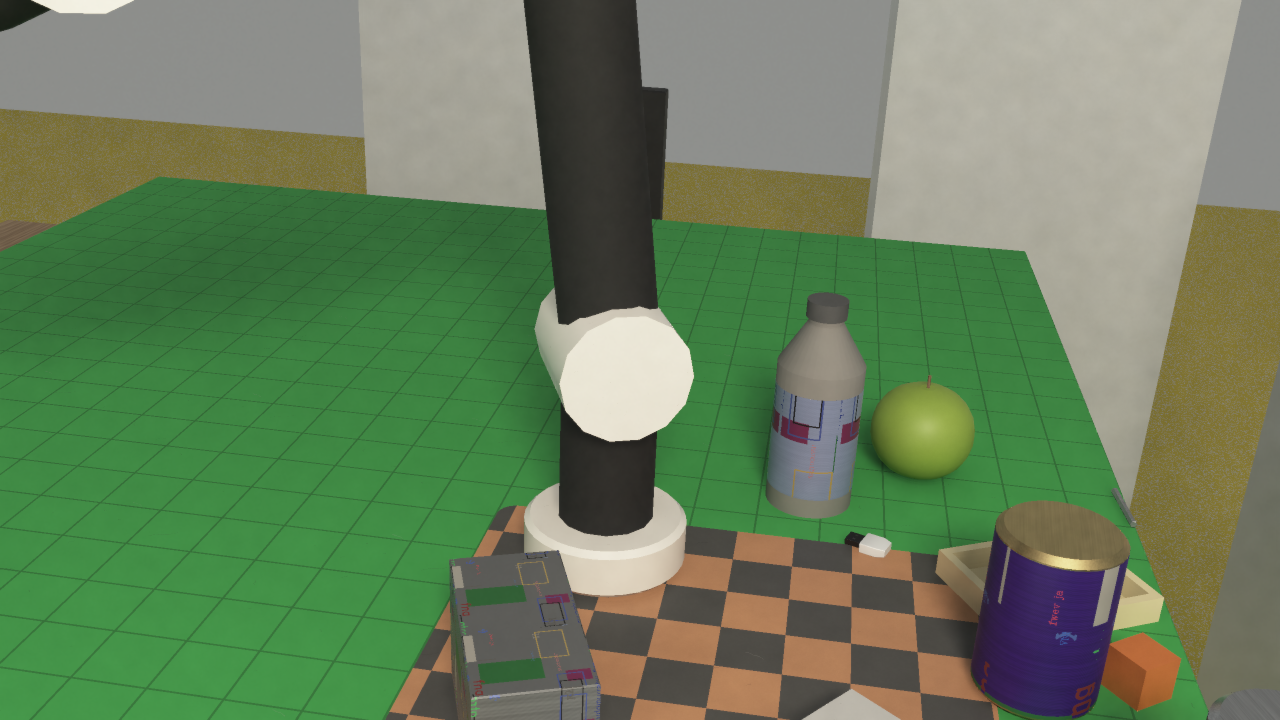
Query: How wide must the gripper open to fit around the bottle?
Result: roughly 6.3 centimetres
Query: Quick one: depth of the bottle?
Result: Estimated at 90.1 centimetres.
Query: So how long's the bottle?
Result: Roughly 16.9 centimetres.
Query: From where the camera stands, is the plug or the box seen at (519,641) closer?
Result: That's the box.
